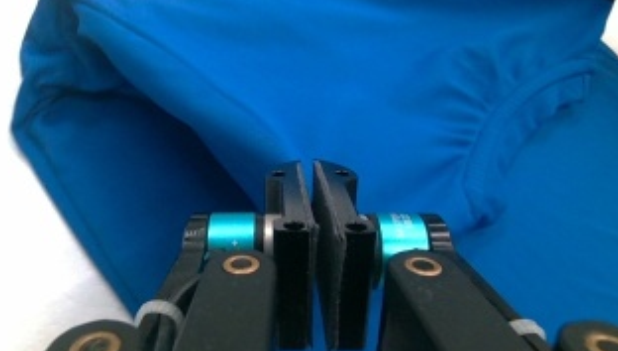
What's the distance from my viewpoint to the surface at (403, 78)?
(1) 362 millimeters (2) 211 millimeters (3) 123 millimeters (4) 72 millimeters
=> 2
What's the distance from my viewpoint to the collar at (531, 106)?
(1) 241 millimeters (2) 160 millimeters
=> 1
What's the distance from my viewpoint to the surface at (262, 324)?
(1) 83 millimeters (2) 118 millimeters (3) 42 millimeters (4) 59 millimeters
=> 4
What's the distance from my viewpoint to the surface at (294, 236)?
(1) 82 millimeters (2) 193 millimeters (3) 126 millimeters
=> 1
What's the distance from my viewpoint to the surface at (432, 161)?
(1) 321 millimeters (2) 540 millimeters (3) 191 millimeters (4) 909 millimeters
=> 3
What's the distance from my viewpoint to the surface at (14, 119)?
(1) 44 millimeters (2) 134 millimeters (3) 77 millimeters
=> 2
